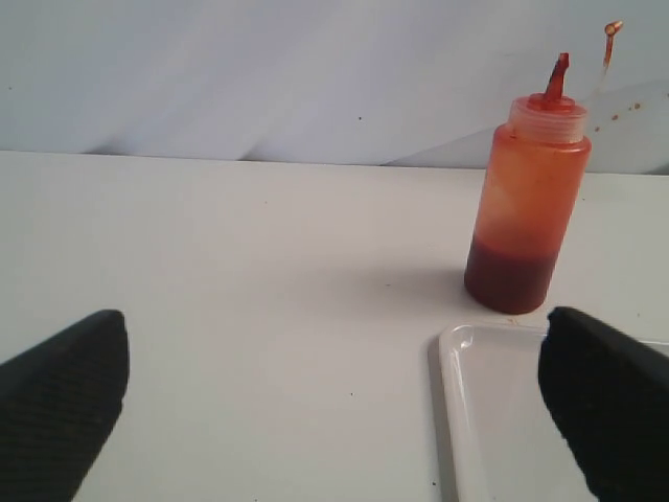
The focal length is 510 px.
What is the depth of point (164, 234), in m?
0.550
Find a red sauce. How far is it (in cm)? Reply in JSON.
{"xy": [507, 282], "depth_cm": 43.6}
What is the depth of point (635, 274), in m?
0.507
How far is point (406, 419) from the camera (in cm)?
35.1
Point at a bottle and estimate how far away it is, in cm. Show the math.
Pixel: (539, 154)
Edges: (491, 307), (568, 58)
Span in the image = √((568 - 491)² + (307 - 58)²) = 261 px
Actual span ≈ 20.9 cm
Distance = focal length · actual span / span in the image = 510 · 20.9 / 261 = 40.8 cm
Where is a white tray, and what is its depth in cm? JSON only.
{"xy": [512, 455], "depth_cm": 32.8}
